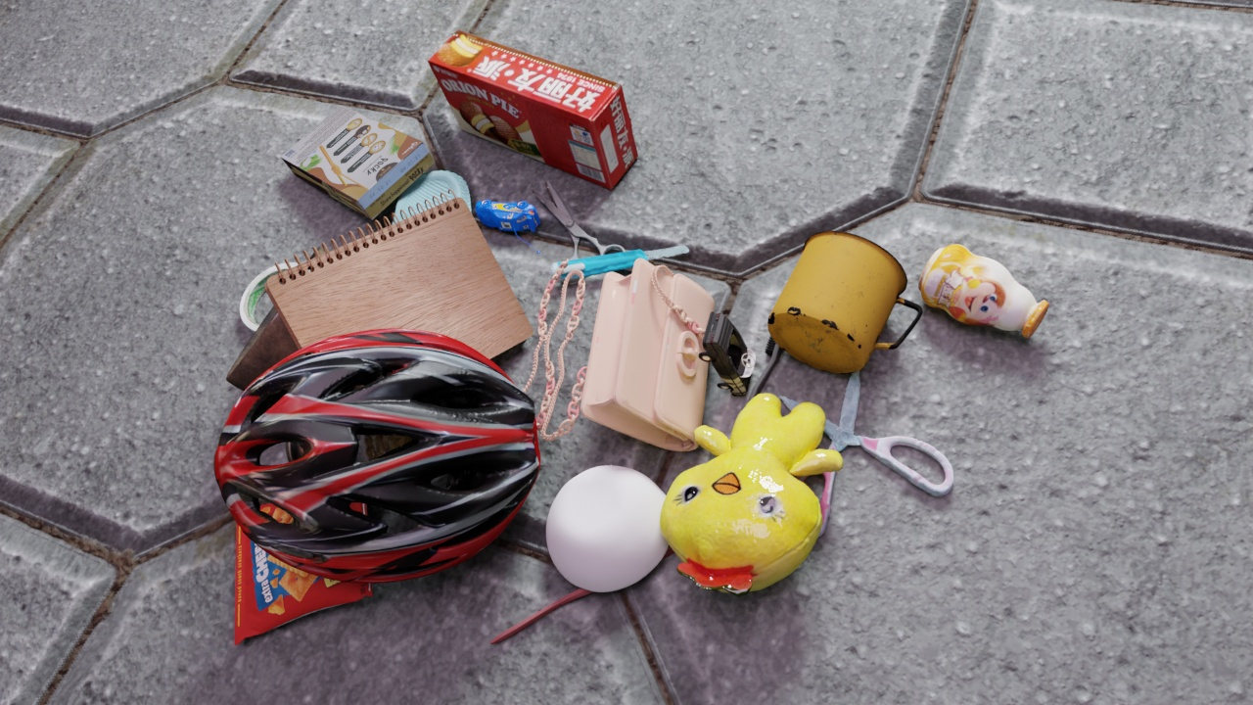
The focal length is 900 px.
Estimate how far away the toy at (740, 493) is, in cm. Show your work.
Edges: (772, 393), (705, 588)
Real size parallel to the image plane ≈ 17.2 cm
Apparent size = sqrt((772 - 705)^2 + (588 - 393)^2) = 206 px
Distance from the camera = focal length * real size / apparent size = 900 * 17.2 / 206 = 75.1 cm
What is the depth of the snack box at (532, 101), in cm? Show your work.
Edges: (429, 63), (636, 145)
Real size parallel to the image plane ≈ 25.3 cm
Apparent size = sqrt((636 - 429)^2 + (145 - 63)^2) = 223 px
Distance from the camera = focal length * real size / apparent size = 900 * 25.3 / 223 = 102.1 cm
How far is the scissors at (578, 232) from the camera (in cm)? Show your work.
Edges: (544, 181), (624, 252)
Real size parallel to the image plane ≈ 11.6 cm
Apparent size = sqrt((624 - 544)^2 + (252 - 181)^2) = 107 px
Distance from the camera = focal length * real size / apparent size = 900 * 11.6 / 107 = 97.6 cm
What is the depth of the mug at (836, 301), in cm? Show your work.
Edges: (881, 246), (818, 370)
Real size parallel to the image plane ≈ 12.6 cm
Apparent size = sqrt((881 - 818)^2 + (370 - 246)^2) = 139 px
Distance from the camera = focal length * real size / apparent size = 900 * 12.6 / 139 = 81.6 cm
